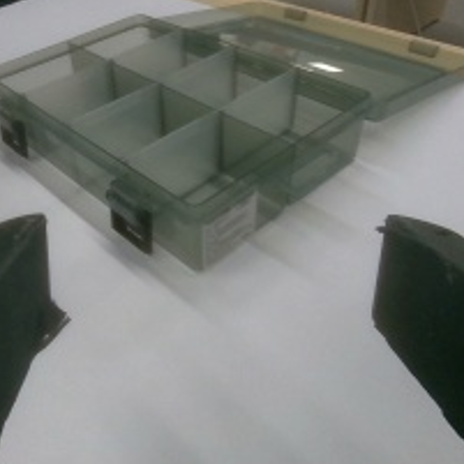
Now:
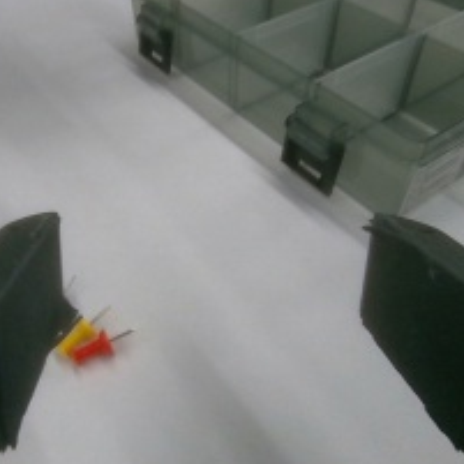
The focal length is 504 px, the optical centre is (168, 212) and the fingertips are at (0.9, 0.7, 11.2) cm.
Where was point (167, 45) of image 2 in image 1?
[20, 134]
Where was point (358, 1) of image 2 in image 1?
[176, 85]
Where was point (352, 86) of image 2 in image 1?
[163, 159]
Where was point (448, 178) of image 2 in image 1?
[247, 229]
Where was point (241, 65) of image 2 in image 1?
[74, 150]
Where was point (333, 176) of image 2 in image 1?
[149, 238]
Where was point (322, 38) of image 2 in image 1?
[152, 117]
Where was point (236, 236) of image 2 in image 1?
[71, 298]
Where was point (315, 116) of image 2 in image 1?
[124, 190]
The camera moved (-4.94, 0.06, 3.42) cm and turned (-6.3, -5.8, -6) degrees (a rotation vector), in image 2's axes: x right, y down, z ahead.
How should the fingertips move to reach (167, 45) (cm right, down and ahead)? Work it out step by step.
Same point in image 1: (20, 134)
Lens distortion: small
With the camera's turn undone = (20, 134) rotated by (6.3, 5.8, 6) degrees = (83, 66)
Parallax in x = 83 - 167 = -84 px
Pixels from centre = 83 - 168 = -85 px
Depth = (focal length × move right - pixels from centre × move ahead) / parallax = (504 × (-4.94) - (-85) × 3.42) / (-84) = (-2489.76 - (-290.7)) / (-84) = -2199.06 / (-84) = 26.2 cm
Right of the camera = (x - centre x) × depth / focal length = (167 - 168) × 26.2 / 504 = -0.1 cm
Down from the camera = (y - centre y) × depth / focal length = (45 - 212) × 26.2 / 504 = -8.7 cm
Offset = (right, down, depth) - fingertips = (-0.1, -8.7, 26.2) - (0.9, 0.7, 11.2) = (-1.0, -9.4, 15.0) cm
Between the fingers? no
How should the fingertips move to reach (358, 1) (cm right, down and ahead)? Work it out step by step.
Same point in image 1: (176, 85)
Lens distortion: small
With the camera's turn undone = (176, 85) rotated by (6.3, 5.8, 6) degrees = (245, 27)
Parallax in x = 245 - 358 = -113 px
Pixels from centre = 245 - 168 = 77 px
Depth = (focal length × move right - pixels from centre × move ahead) / parallax = (504 × (-4.94) - 77 × 3.42) / (-113) = (-2489.76 - 263.34) / (-113) = -2753.1 / (-113) = 24.4 cm
Right of the camera ≈ 9.3 cm
Down from the camera ≈ -10.3 cm
Offset = (right, down, depth) - fingertips = (9.3, -10.3, 24.4) - (0.9, 0.7, 11.2) = (8.4, -11.0, 13.2) cm
Between the fingers? no
